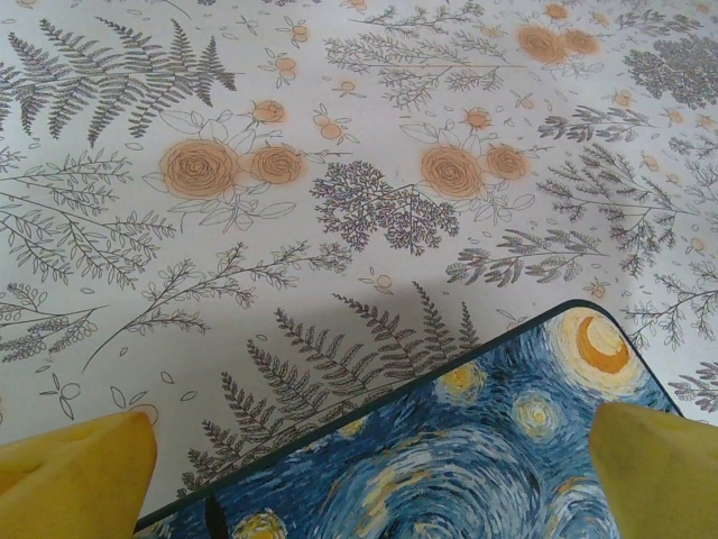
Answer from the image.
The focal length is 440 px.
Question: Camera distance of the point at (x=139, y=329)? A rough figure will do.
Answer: About 192mm.

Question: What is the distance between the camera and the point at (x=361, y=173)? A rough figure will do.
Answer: About 256mm.

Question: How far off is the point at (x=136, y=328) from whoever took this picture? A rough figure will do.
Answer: About 192mm.

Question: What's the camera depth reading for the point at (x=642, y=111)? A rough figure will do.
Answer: About 341mm.

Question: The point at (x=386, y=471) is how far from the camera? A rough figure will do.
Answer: About 116mm.

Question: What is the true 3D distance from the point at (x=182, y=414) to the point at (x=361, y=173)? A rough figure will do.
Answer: About 158mm.

